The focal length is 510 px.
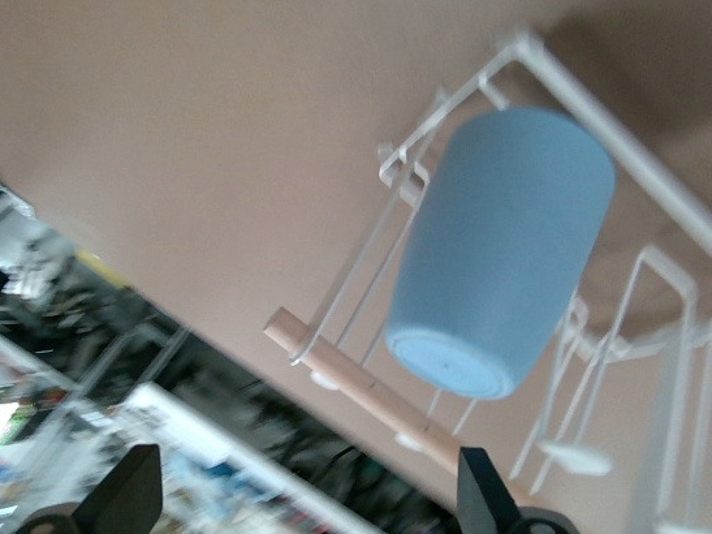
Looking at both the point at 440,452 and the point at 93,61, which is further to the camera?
the point at 93,61

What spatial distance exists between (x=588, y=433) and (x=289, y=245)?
1.181ft

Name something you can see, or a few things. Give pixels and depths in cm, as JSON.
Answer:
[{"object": "wooden rod", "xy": [362, 391], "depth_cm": 21.6}, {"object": "cup holder", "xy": [590, 112], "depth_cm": 25.7}]

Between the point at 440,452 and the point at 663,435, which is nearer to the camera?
the point at 440,452

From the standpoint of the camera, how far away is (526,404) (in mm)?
526

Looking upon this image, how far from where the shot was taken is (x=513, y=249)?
0.588 ft

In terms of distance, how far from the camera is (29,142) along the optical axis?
603mm

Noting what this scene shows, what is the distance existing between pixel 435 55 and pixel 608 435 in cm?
41.2

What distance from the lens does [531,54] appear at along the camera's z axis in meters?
0.248

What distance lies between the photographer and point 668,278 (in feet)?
1.032

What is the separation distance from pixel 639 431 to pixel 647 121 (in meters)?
0.332

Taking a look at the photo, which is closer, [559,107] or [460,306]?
[460,306]

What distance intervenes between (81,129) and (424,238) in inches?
18.52

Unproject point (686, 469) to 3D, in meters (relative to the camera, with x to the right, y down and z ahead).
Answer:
(0.314, 0.192, 0.477)

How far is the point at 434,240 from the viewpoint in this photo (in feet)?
0.639

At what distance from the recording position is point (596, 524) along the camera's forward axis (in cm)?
68.4

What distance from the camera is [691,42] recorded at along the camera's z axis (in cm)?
22.4

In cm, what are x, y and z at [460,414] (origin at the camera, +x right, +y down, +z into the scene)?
(12.9, 18.3, 62.2)
